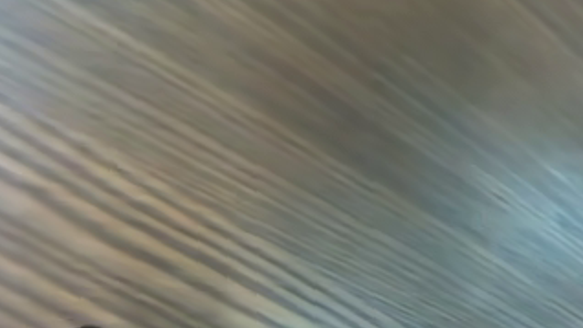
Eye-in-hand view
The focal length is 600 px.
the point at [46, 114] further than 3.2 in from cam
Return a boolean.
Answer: True
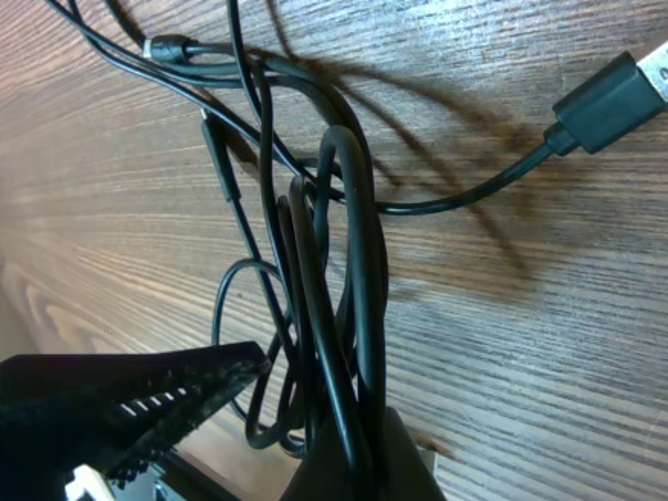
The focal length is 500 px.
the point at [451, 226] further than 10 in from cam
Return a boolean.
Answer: False
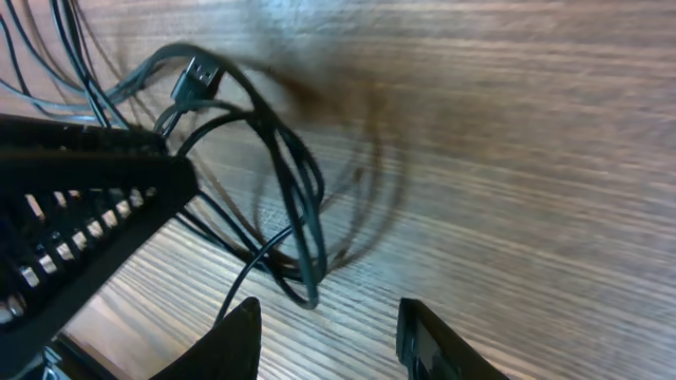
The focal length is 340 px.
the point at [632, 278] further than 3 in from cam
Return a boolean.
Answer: True
